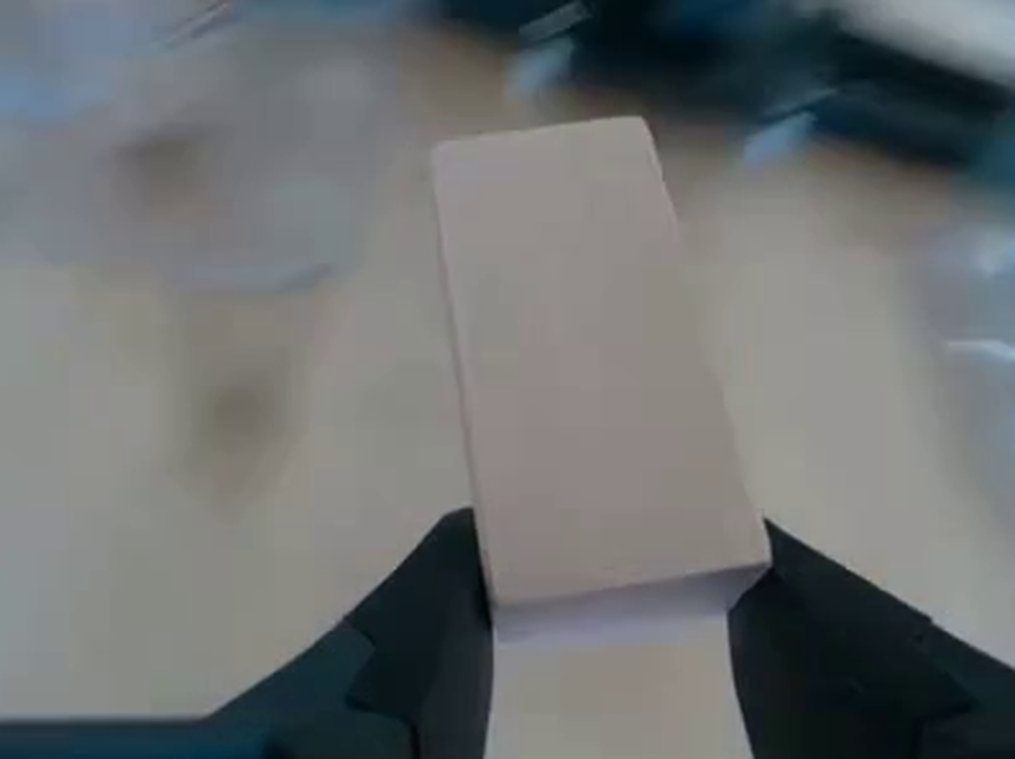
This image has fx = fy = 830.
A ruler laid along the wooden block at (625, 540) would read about 0.068 m.
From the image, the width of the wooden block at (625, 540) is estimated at 0.030 m.
